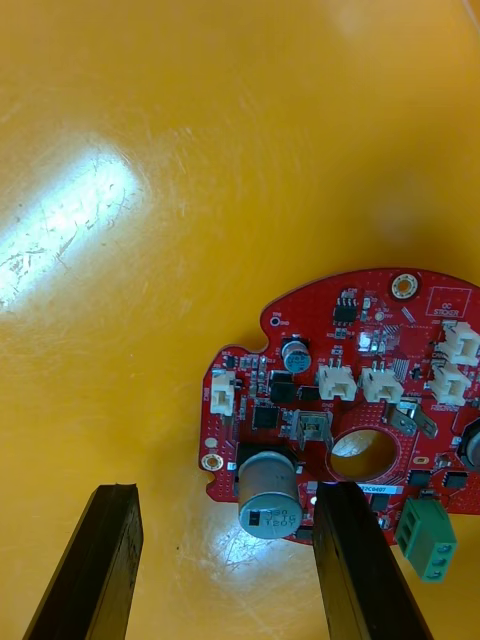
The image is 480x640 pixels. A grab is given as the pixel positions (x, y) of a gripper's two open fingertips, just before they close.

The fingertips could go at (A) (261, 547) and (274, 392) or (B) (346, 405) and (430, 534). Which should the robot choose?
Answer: A

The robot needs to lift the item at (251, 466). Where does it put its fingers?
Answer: [[196, 483], [334, 471]]

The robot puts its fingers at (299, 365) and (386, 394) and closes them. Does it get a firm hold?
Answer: No

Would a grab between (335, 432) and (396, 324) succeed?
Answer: Yes

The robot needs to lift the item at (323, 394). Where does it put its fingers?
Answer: [[350, 424], [362, 331]]

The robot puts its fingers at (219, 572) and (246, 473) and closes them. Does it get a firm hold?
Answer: No

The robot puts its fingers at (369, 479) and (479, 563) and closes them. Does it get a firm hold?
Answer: Yes

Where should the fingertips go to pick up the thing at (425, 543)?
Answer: [[369, 520], [468, 535]]

